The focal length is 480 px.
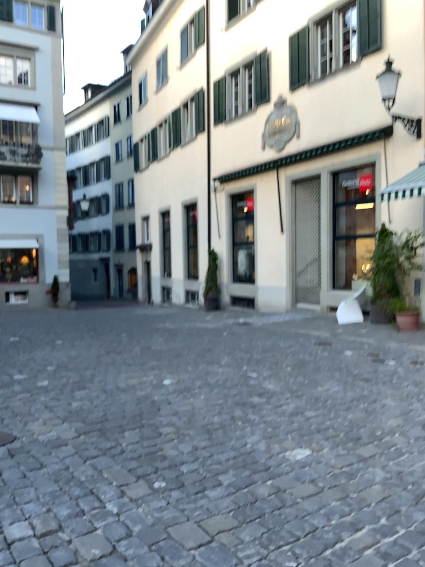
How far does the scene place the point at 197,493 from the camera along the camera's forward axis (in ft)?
8.65

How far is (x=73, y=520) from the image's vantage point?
2.36 meters

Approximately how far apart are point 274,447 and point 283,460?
0.71 feet

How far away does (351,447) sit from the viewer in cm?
330

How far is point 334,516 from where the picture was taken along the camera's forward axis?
2.43 m

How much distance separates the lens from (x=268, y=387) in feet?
15.7

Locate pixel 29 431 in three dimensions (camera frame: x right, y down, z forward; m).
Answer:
(-1.37, 1.16, 3.57)

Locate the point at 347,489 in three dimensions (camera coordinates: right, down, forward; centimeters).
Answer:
(77, 120, 271)

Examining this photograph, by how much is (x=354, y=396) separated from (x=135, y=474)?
2396mm

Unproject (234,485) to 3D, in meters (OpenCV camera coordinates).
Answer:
(0.13, 1.20, 2.74)

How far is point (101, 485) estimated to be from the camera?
108 inches

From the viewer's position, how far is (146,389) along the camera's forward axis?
472 centimetres

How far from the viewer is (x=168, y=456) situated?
124 inches

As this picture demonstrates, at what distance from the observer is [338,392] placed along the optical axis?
460cm
